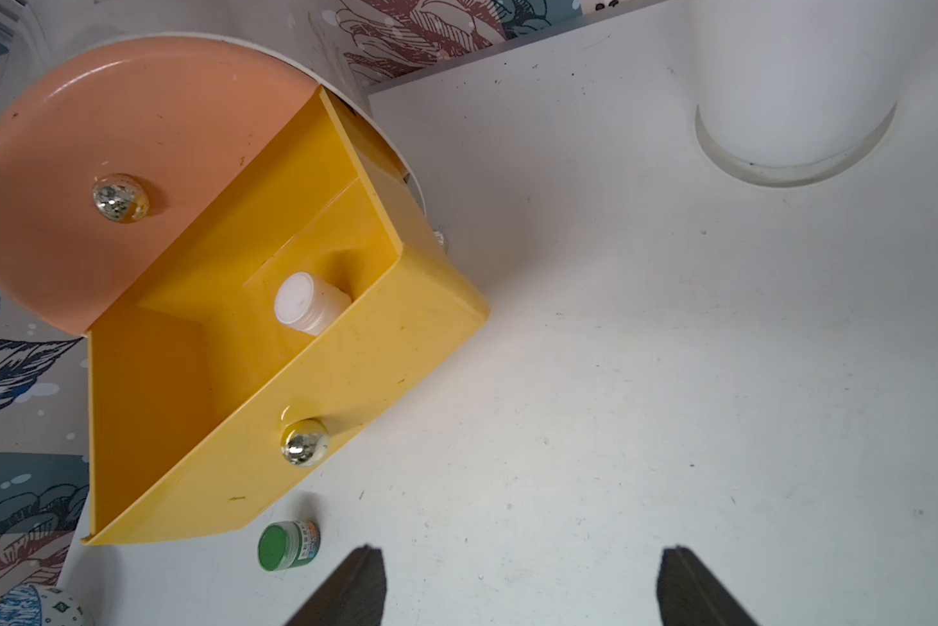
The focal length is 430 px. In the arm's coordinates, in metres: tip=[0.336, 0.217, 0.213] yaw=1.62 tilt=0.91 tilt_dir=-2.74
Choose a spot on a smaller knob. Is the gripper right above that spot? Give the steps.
Smaller knob: pixel (119, 193)
Going straight down, the gripper lands at: (648, 526)
Gap right in the image ≈ -0.217 m
Gap up in the image ≈ 0.145 m
Image right, in the arm's axes = (cos(yaw), sin(yaw)) = (cos(1.62), sin(1.62)) = (-0.049, 0.999)
Image up, in the arm's axes = (-sin(yaw), cos(yaw)) = (-0.999, -0.049)
Move = gap right × image right + gap up × image up = -0.217 × (-0.049, 0.999) + 0.145 × (-0.999, -0.049) = (-0.134, -0.224) m
Target = tip + move = (0.336, 0.217) + (-0.134, -0.224) = (0.202, -0.007) m
Distance to move = √((-0.134)² + (-0.224)²) = 0.261 m
Lined up (within 0.02 m)? 0.261 ≥ 0.02, so no
